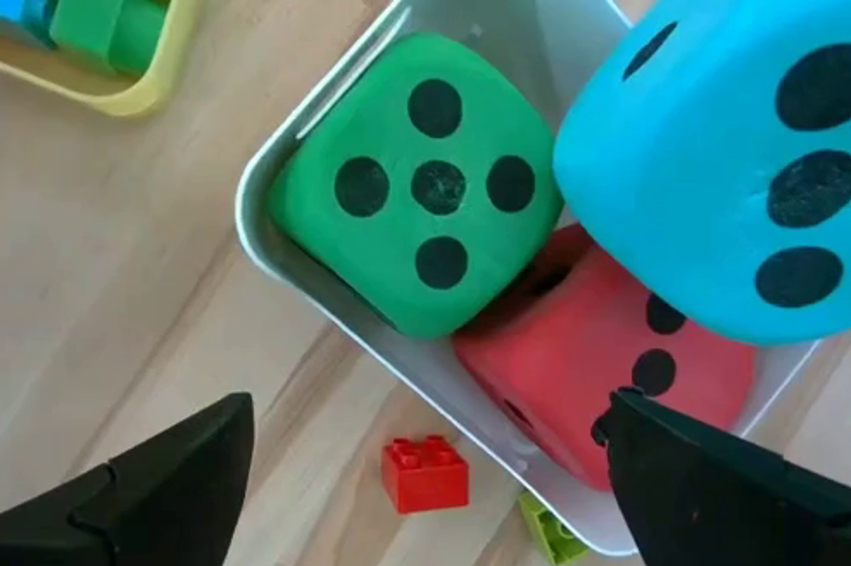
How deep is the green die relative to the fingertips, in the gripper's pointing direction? 77 mm
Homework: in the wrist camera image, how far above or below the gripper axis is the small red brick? 89 mm down
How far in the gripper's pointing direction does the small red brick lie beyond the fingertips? 104 mm
